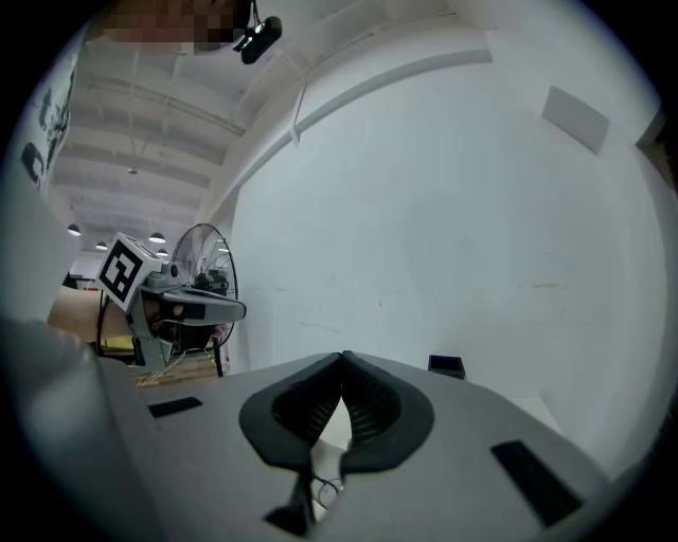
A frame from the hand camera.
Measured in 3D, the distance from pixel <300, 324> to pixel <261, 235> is 74.6 centimeters.
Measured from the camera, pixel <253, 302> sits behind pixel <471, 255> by 70.4 centimeters.
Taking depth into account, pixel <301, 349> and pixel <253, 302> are 58.4 centimeters apart.
